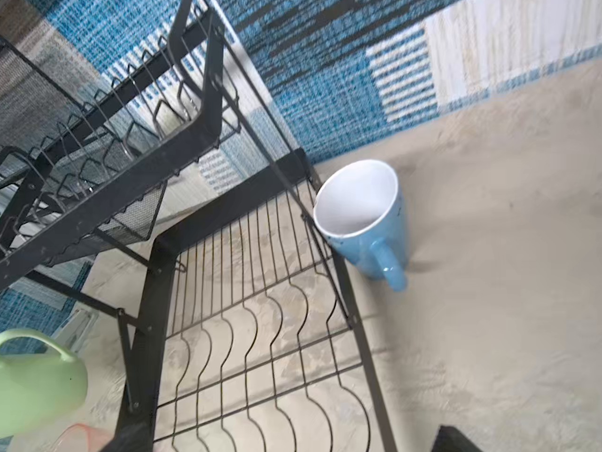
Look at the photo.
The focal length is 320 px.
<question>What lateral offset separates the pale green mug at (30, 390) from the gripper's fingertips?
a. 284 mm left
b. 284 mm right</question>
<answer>a.</answer>
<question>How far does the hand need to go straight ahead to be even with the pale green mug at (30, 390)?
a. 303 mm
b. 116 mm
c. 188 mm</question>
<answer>c.</answer>
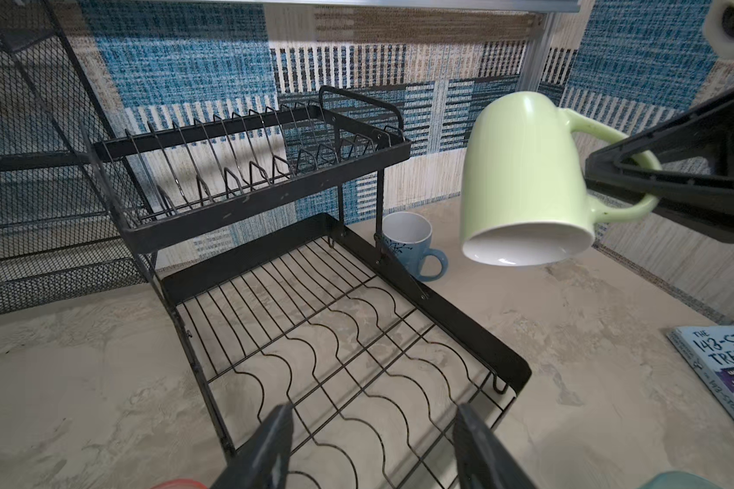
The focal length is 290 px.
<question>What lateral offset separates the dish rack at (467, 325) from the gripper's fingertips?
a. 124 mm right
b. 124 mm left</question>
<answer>a.</answer>
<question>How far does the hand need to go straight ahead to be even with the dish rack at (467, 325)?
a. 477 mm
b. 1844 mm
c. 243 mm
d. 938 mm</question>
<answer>c.</answer>
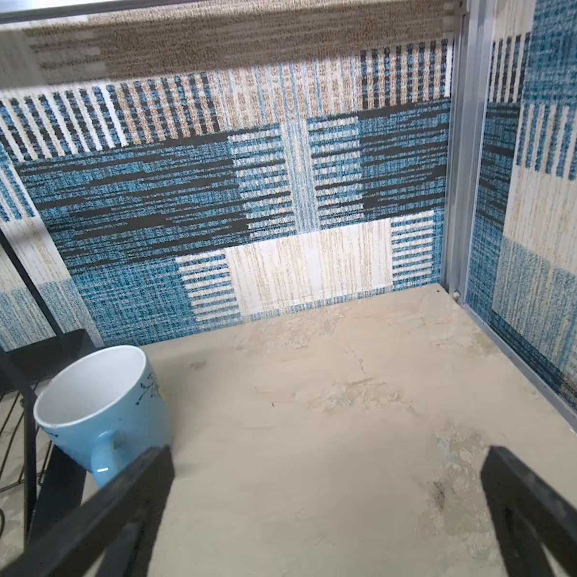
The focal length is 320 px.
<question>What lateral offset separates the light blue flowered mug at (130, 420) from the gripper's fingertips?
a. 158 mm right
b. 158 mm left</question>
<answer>b.</answer>
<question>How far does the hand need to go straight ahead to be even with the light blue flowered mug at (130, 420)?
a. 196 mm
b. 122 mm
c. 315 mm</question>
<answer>b.</answer>
